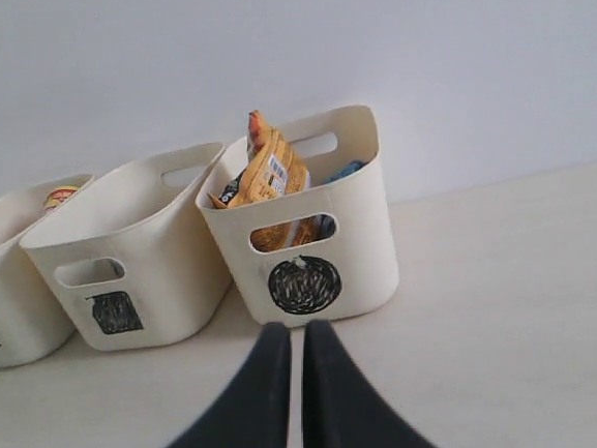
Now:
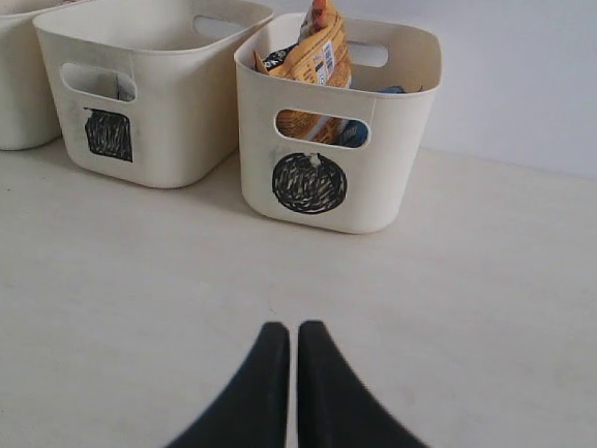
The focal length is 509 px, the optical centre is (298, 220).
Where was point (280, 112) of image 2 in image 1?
[252, 234]
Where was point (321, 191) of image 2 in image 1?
[318, 287]
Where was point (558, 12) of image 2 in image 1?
[463, 44]
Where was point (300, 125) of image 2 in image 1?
[275, 237]
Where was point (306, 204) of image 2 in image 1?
[310, 303]
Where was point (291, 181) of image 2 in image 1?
[287, 289]
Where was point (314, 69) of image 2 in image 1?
[267, 185]
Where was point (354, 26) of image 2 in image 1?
[295, 127]
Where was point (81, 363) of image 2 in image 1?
out of view
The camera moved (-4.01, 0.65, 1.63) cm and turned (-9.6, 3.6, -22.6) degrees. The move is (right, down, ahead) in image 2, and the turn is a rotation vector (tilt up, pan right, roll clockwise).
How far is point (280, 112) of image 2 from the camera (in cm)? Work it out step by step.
Same point in image 1: (252, 234)
Lens distortion: small
Corrected for the turn = (252, 234) rotated by (9.6, -3.6, 22.6) degrees = (234, 125)
Shift in x = 234 - 280 = -46 px
Pixels from centre = 234 - 298 = -64 px
Depth = (focal length · move right - pixels from centre · move ahead) / shift = (509 · (-4.01) - (-64) · 1.63) / (-46) = (-2041.09 - (-104.32)) / (-46) = -1936.77 / (-46) = 42.1 cm
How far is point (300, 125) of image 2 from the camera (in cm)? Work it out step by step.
Same point in image 1: (275, 237)
Lens distortion: small
Corrected for the turn = (275, 237) rotated by (9.6, -3.6, 22.6) degrees = (255, 137)
Shift in x = 255 - 300 = -45 px
Pixels from centre = 255 - 298 = -43 px
Depth = (focal length · move right - pixels from centre · move ahead) / shift = (509 · (-4.01) - (-43) · 1.63) / (-45) = (-2041.09 - (-70.09)) / (-45) = -1971 / (-45) = 43.8 cm
